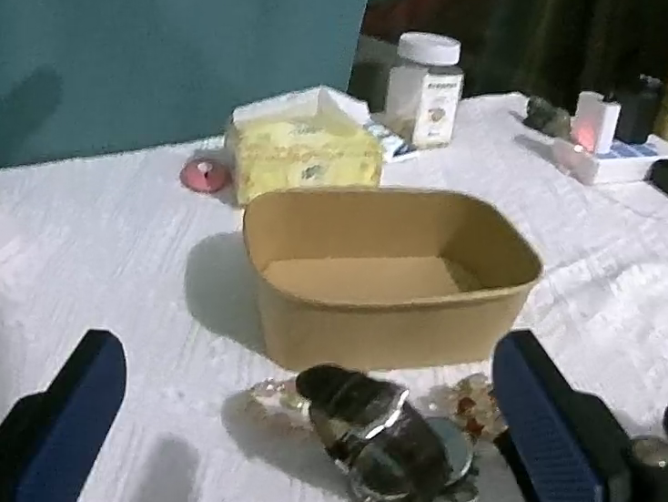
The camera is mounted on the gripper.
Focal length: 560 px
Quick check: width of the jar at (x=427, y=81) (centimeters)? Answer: That'd be about 7.7 centimeters.
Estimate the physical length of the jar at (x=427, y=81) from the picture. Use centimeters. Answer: Probably 11.9 centimeters.
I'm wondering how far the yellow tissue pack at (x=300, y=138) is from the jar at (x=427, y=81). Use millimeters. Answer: About 178 millimeters apart.
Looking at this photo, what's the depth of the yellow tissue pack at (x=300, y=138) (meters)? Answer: Roughly 0.448 meters from the viewpoint.
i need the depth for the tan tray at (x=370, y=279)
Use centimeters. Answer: It's roughly 36.3 centimeters from the lens.
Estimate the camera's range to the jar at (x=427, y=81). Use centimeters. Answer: Its depth is about 55.2 centimeters.
